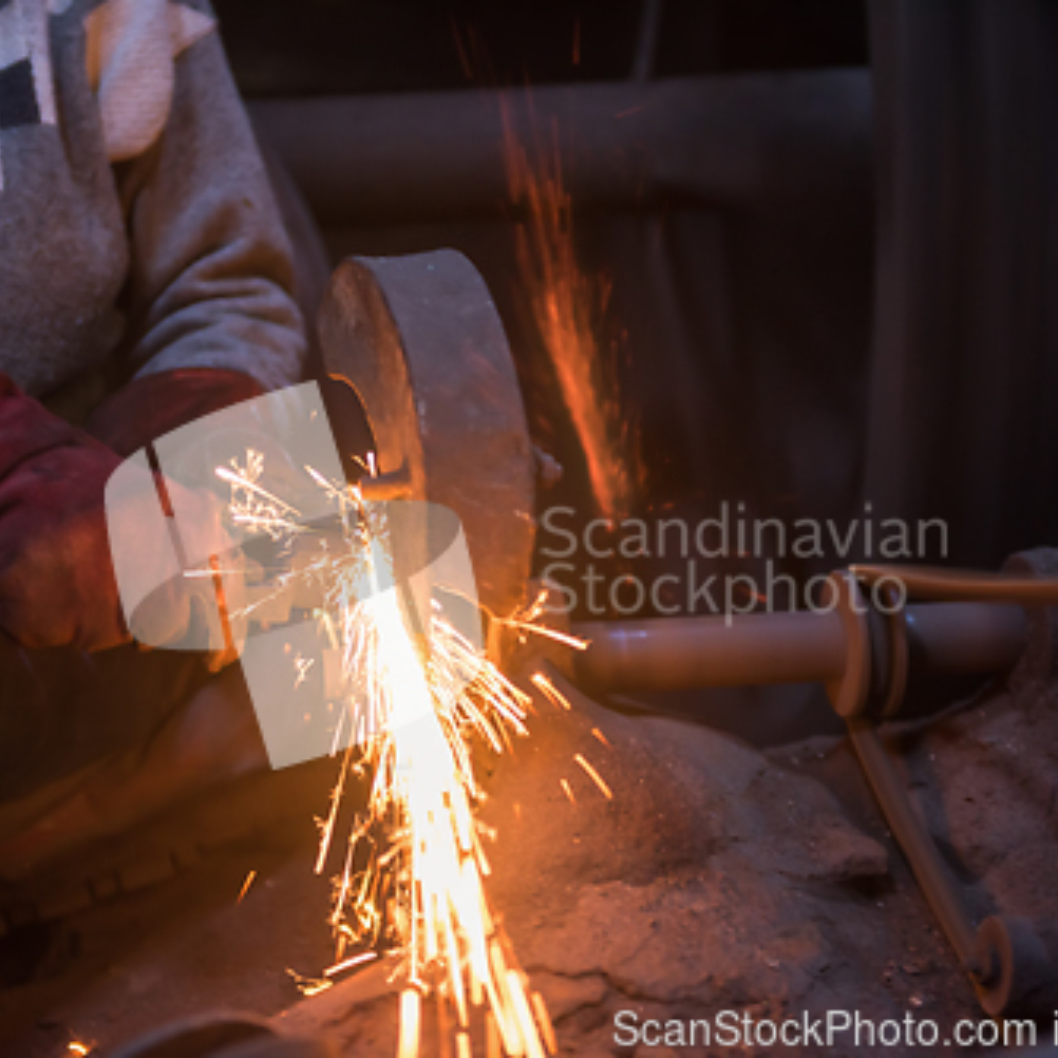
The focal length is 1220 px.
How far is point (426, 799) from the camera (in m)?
1.27
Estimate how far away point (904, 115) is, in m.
1.34
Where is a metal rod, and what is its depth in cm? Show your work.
Position in the image: (787, 647)
Edge pixels: (574, 660), (1021, 635)
Span in pixels = sqrt((1021 - 574)^2 + (660 - 635)^2) = 448 px
True span: about 48.7 cm
Distance from the camera = focal length * true span / span in pixels = 1220 * 48.7 / 448 = 132.6 cm
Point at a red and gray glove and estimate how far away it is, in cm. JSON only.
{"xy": [14, 505], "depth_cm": 96.7}
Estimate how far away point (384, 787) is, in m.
1.30
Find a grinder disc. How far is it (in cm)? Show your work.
Position in the image: (441, 400)
Edge pixels: (378, 258), (521, 603)
Span in pixels = sqrt((521 - 378)^2 + (603 - 258)^2) = 373 px
True span: about 28.4 cm
Distance from the camera = focal length * true span / span in pixels = 1220 * 28.4 / 373 = 92.9 cm
